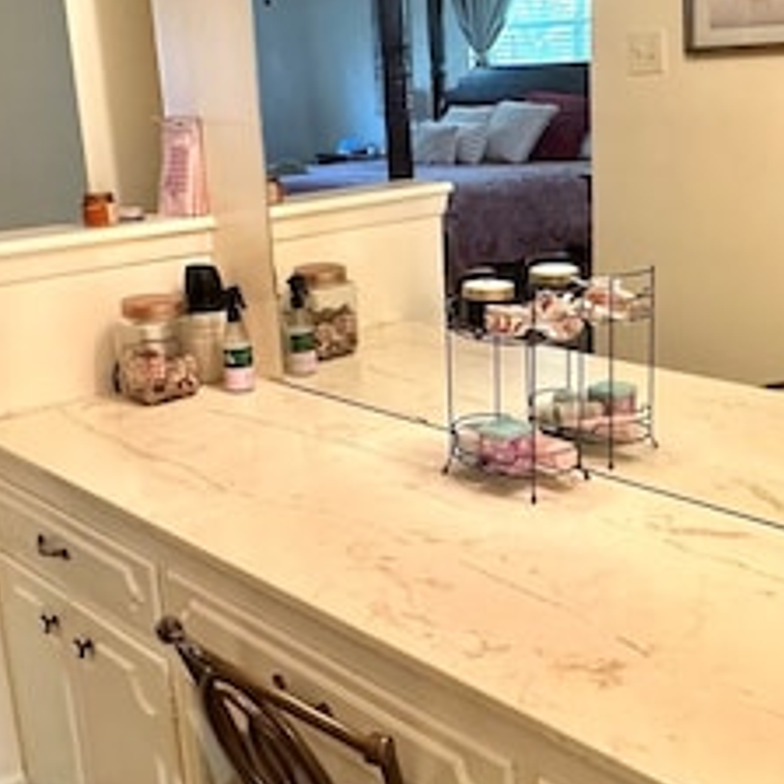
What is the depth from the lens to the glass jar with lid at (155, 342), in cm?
196.6
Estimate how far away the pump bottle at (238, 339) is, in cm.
198.3
